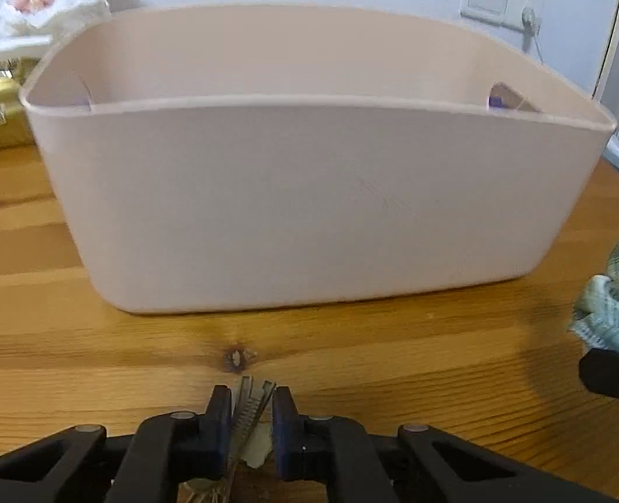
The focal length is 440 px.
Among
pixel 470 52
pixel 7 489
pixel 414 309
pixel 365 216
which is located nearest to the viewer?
pixel 7 489

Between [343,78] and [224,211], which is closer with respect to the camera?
[224,211]

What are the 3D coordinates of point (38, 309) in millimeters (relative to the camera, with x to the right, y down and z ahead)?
(-145, 29, 201)

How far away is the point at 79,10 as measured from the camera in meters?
0.352

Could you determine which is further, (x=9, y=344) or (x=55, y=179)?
(x=9, y=344)

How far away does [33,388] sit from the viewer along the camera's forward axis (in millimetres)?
166

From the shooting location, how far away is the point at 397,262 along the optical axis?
0.198m

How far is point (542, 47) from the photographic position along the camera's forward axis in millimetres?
651

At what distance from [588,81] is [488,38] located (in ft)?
2.137

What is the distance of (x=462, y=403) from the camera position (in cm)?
18.8

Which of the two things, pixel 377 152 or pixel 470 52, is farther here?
pixel 470 52

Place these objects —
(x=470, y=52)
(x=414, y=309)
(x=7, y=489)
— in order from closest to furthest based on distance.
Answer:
(x=7, y=489)
(x=414, y=309)
(x=470, y=52)

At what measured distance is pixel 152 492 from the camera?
0.063 m

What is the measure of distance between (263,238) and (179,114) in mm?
62

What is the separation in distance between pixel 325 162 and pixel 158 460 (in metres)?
0.108

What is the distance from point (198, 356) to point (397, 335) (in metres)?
0.098

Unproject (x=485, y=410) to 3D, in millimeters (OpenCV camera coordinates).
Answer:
(86, 72, 186)

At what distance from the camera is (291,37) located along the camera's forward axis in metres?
0.297

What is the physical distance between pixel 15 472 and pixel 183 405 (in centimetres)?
11.0

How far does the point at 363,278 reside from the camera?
7.97 inches

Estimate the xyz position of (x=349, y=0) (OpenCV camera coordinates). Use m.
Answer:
(0.065, -0.353, 0.544)

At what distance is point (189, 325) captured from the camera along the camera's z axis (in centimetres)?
20.5

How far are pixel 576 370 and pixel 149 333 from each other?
9.14 inches
